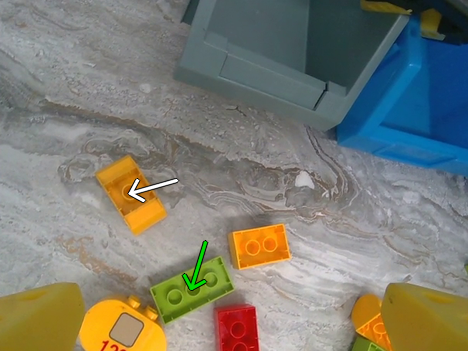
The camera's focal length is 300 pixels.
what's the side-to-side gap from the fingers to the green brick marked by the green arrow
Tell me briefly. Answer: Best guess: 32 mm left.
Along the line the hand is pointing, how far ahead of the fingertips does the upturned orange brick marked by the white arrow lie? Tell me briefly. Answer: 149 mm.
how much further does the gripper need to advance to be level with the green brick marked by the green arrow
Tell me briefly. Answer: 120 mm ahead.
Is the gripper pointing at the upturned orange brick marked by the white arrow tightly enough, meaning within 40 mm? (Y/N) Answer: N
